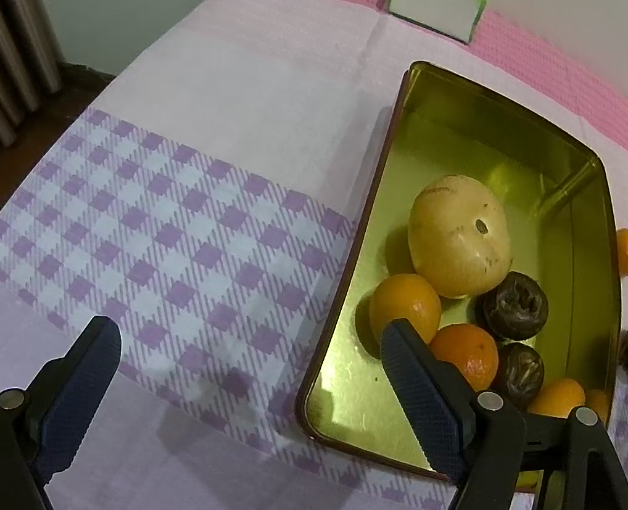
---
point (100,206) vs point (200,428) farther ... point (100,206)
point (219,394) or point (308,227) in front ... point (219,394)
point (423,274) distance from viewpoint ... 186 mm
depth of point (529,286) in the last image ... 196 mm
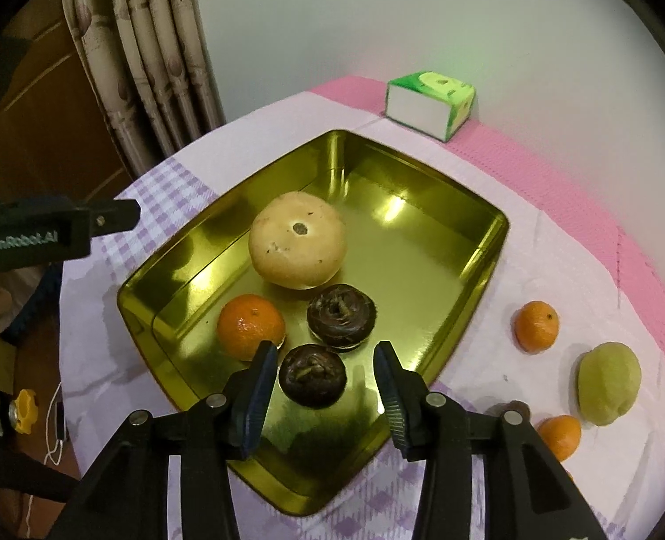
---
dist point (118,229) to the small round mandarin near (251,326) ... 96 mm
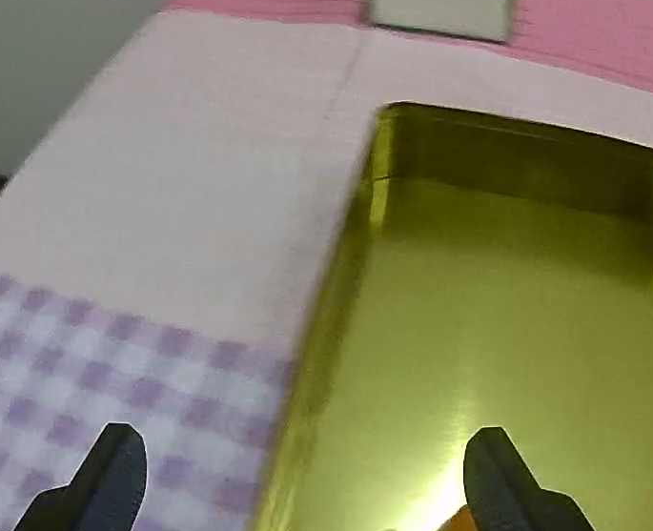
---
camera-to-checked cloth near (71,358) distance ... 235 mm
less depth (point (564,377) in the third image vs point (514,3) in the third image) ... point (564,377) in the third image
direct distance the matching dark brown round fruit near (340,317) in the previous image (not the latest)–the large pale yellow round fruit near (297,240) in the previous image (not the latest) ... 52 mm
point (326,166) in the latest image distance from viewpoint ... 298 mm
